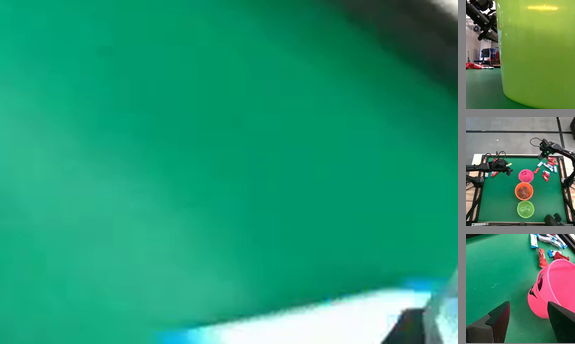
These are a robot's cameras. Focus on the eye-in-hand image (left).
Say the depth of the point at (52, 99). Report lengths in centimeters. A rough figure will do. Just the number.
26

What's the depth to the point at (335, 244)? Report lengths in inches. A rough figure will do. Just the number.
9

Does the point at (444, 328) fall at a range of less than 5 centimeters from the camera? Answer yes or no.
no

